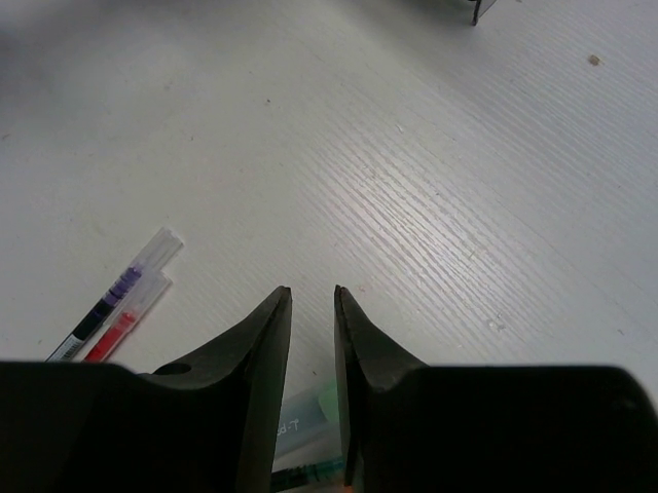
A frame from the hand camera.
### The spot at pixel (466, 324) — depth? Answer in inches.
8

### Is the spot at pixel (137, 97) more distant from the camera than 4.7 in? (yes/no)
Yes

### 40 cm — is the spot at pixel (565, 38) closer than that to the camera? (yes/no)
Yes

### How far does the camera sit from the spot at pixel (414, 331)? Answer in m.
0.22

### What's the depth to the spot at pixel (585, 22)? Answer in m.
0.23

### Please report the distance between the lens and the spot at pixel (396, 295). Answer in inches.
9

